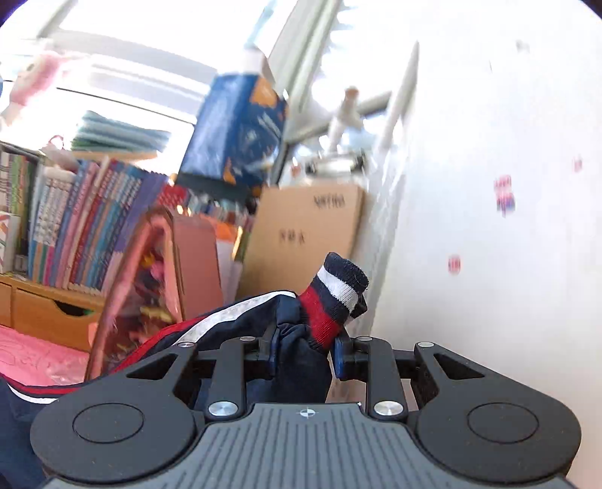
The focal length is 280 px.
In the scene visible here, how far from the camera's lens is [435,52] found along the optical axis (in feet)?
0.910

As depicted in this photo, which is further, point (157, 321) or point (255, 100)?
point (255, 100)

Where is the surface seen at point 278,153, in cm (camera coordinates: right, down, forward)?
(-6.7, -24.7, 62.8)

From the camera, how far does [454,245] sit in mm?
232

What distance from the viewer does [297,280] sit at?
0.349 meters

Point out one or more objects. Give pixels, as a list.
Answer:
- striped knit cuff [339, 290]

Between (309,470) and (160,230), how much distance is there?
0.246m

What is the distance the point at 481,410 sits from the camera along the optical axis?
50mm

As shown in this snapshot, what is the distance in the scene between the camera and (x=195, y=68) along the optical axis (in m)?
0.545

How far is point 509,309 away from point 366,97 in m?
0.386

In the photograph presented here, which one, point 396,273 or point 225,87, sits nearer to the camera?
point 396,273

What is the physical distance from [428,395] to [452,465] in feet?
0.108

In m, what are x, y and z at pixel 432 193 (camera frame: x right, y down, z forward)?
(0.125, -0.065, 0.257)

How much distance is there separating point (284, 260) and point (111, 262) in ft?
0.993

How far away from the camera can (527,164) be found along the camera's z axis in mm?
178

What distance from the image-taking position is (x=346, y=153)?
353 mm

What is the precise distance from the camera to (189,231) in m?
0.254
